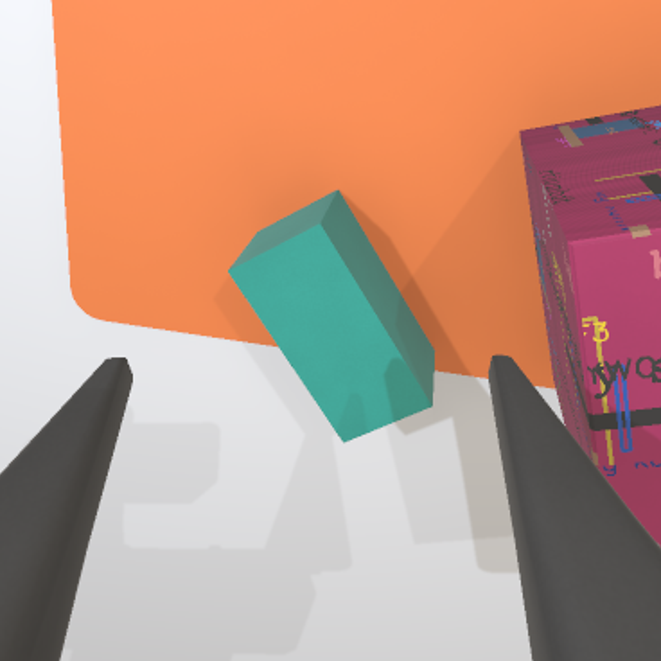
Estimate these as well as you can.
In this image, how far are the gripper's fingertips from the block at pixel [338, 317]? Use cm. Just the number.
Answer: 8.0
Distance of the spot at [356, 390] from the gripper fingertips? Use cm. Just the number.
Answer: 9.2
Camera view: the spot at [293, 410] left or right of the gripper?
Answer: left
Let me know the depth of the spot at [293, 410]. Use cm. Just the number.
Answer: 25.9
